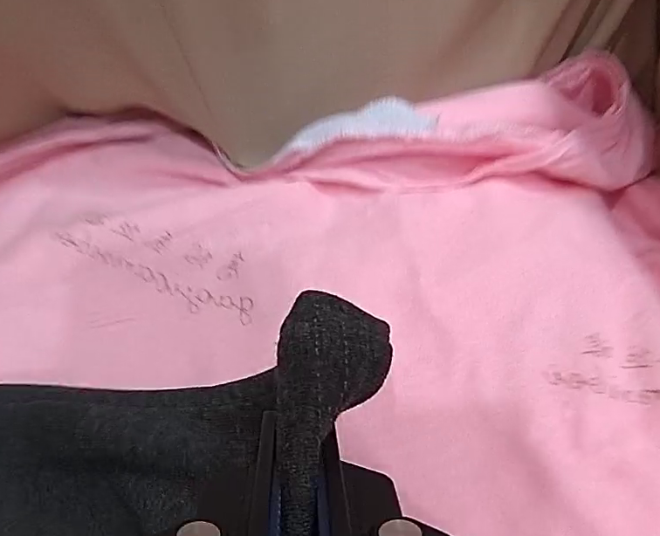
1. What's the camera's distance to the point at (330, 271)?
0.231 metres.
2. What distance is the point at (608, 218) from the camera at?
0.239 metres.
3. Which has more distance from the camera: the point at (499, 125) or the point at (0, 364)?
The point at (499, 125).
4. Need depth of the point at (387, 87) from the camera.
0.273 metres.
5. What's the straight distance from the point at (499, 125) over to the point at (387, 87)?
0.062 metres.
